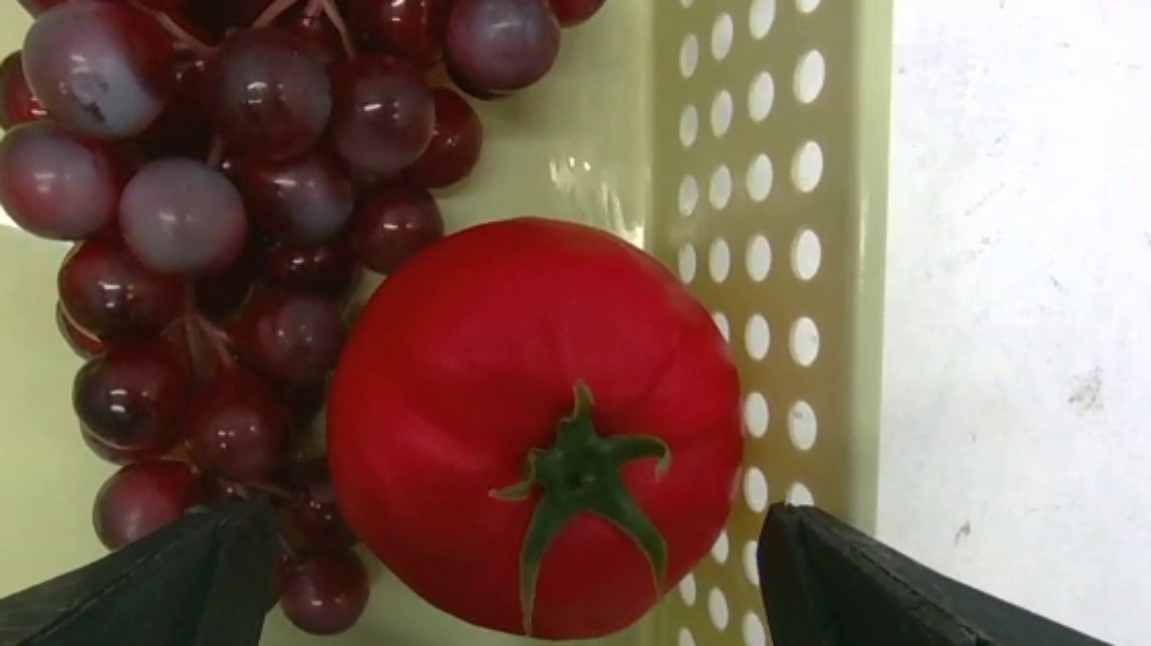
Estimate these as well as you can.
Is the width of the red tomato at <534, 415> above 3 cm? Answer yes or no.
yes

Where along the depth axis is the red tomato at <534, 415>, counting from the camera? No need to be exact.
about 14 cm

